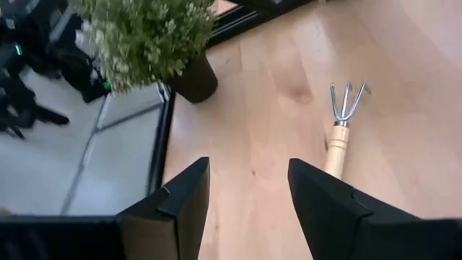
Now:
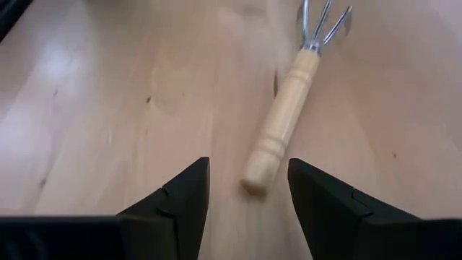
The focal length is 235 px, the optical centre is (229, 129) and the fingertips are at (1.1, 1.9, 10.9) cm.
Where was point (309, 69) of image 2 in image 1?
[342, 138]
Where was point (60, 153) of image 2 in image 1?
[220, 210]
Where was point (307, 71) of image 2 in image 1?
[341, 140]
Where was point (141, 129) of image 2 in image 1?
[256, 192]
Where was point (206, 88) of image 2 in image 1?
[284, 158]
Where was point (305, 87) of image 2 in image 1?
[342, 151]
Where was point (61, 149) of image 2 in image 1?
[220, 208]
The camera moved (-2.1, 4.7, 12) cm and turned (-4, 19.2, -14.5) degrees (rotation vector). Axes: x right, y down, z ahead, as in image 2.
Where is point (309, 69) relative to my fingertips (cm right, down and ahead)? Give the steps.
Match in image 1: (342, 138)
Lens distortion: small
Without the rotation = (342, 138) rotated by (4, -19.2, 14.5) degrees = (253, 138)
Parallax in y = 138 - 69 = 69 px
Pixels from centre = 138 - 129 = 9 px
Depth = (focal length · move down - pixels from centre · move ahead) / parallax = (235 · 4.7 - 9 · 12) / 69 = (1104.5 - 108) / 69 = 996.5 / 69 = 14.4 cm
Right of the camera = (x - centre x) · depth / focal length = (309 - 229) · 14.4 / 235 = 4.9 cm
Down from the camera = (y - centre y) · depth / focal length = (69 - 129) · 14.4 / 235 = -3.7 cm
Offset = (right, down, depth) - fingertips = (4.9, -3.7, 14.4) - (1.1, 1.9, 10.9) = (3.8, -5.6, 3.5) cm
Is that point where the fingertips would close? no
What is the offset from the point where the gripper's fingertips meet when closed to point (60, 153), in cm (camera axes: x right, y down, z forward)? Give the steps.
Match in image 1: (220, 210)
Lens distortion: small
Without the rotation = (220, 210) rotated by (4, -19.2, 14.5) degrees = (119, 183)
Parallax in x = 119 - 60 = 59 px
Pixels from centre = 119 - 229 = -110 px
Depth = (focal length · move right - pixels from centre · move ahead) / parallax = (235 · (-2.1) - (-110) · 12) / 59 = (-493.5 - (-1320)) / 59 = 826.5 / 59 = 14.0 cm
Right of the camera = (x - centre x) · depth / focal length = (60 - 229) · 14.0 / 235 = -10.1 cm
Down from the camera = (y - centre y) · depth / focal length = (153 - 129) · 14.0 / 235 = 1.4 cm
Offset = (right, down, depth) - fingertips = (-10.1, 1.4, 14.0) - (1.1, 1.9, 10.9) = (-11.2, -0.5, 3.1) cm
Is that point where the fingertips would close? no
